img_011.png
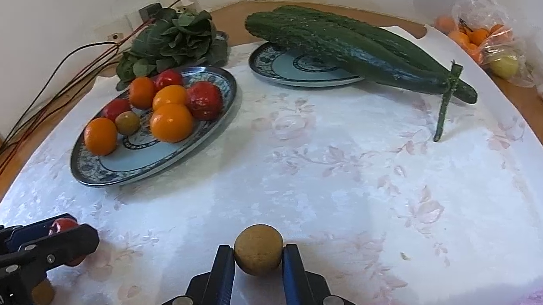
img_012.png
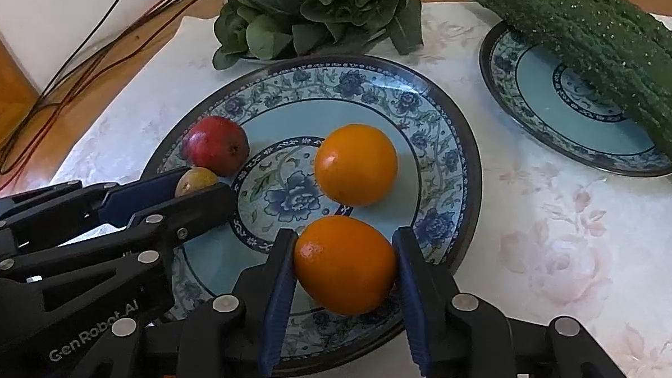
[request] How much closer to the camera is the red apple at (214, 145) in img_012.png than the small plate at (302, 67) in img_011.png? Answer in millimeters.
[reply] 92 millimeters
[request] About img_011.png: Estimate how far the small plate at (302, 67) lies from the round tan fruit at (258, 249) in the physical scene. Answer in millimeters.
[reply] 210 millimeters
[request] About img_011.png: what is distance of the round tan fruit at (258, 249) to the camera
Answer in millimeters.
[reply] 113 millimeters
